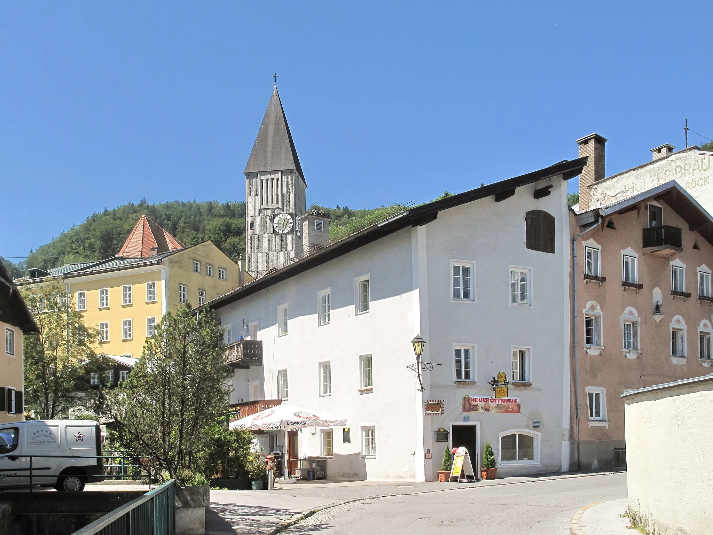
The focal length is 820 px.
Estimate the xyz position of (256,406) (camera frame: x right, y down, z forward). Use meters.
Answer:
(-4.10, 5.70, 33.84)

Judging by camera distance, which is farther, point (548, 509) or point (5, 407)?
point (5, 407)

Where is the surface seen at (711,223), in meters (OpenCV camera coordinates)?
(14.38, -1.80, 33.34)

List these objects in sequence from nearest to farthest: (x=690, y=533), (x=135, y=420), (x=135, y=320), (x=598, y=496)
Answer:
1. (x=690, y=533)
2. (x=135, y=420)
3. (x=598, y=496)
4. (x=135, y=320)

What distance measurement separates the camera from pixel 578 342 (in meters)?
29.0

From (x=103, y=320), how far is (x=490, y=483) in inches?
1728

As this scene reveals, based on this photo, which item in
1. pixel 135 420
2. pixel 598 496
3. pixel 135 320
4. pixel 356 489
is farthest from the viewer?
pixel 135 320

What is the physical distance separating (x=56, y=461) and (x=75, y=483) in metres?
0.74

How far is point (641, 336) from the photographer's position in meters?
31.3

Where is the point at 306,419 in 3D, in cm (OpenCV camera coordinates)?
(-167, 509, 2755)

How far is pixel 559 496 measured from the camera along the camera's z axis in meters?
18.7

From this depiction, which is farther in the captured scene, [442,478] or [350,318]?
[350,318]

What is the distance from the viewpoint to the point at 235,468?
25391 mm

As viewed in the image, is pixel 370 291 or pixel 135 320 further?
pixel 135 320

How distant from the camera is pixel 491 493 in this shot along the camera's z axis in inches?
805

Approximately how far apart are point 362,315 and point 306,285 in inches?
203

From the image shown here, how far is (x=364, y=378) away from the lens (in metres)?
29.1

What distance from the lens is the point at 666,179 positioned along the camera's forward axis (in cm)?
3759

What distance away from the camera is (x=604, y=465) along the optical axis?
2889 cm

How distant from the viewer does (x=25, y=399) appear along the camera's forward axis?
143 feet

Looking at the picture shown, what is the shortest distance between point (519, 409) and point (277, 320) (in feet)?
42.8

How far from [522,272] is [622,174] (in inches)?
534

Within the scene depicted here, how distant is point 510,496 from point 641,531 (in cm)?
744
